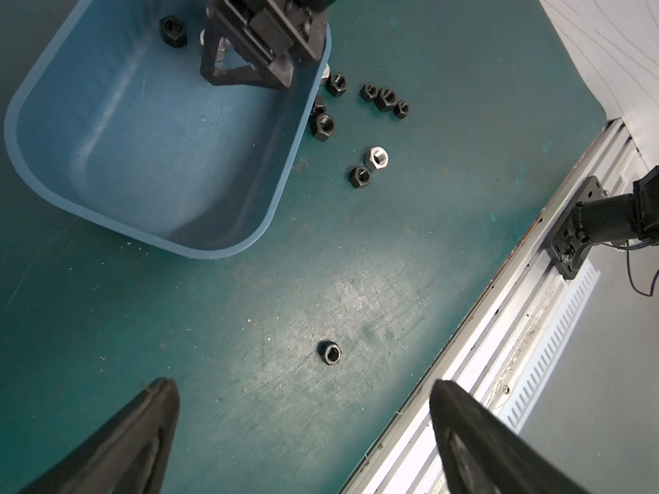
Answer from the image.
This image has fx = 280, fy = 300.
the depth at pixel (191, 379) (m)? 0.218 m.
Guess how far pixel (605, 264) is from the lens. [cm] 51.0 cm.
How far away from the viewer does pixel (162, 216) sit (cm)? 22.0 cm.
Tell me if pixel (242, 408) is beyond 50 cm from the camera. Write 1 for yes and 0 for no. 0
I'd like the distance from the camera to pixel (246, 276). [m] 0.247 m.
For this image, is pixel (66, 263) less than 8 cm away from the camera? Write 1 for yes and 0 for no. 0
